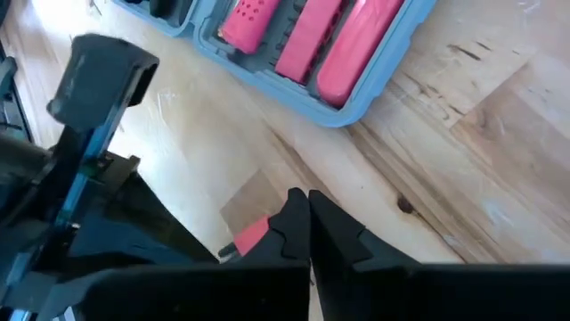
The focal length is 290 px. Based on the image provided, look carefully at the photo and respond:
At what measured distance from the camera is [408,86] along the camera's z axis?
0.138 metres

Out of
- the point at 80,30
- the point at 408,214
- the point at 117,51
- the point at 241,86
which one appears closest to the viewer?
the point at 117,51

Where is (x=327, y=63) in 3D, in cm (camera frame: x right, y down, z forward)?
(2.0, -4.5, 13.3)

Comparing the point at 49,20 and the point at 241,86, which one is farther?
the point at 49,20

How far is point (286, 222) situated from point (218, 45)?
13.6 cm

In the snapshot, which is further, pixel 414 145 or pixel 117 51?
pixel 414 145

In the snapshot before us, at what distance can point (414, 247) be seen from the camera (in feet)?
0.429

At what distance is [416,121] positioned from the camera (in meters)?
0.135

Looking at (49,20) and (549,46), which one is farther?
(49,20)

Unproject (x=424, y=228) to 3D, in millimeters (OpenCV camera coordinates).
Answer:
(63, 30, 129)

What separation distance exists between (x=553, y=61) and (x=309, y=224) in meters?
0.117

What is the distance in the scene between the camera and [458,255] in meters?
0.122

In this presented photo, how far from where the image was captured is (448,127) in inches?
5.03

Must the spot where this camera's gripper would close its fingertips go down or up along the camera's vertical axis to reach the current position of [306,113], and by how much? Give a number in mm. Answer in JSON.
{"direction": "up", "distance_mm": 41}

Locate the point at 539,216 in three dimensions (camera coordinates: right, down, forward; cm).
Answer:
(9.8, 2.1, 11.0)

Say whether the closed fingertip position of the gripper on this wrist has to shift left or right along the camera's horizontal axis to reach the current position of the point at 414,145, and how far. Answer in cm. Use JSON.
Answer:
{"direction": "right", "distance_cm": 5.0}

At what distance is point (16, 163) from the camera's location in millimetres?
115

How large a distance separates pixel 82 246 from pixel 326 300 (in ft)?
0.339

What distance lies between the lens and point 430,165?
0.428 feet

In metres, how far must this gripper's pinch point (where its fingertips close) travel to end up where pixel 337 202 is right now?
0.045

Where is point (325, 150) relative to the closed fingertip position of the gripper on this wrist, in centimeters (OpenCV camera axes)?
(1.2, -2.4, 4.8)

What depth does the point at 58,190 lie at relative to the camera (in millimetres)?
118

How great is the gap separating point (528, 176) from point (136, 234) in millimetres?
165

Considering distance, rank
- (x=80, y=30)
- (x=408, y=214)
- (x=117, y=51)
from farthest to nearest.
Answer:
(x=80, y=30) → (x=408, y=214) → (x=117, y=51)

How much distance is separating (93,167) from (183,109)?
0.101 metres

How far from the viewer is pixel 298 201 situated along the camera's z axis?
0.097m
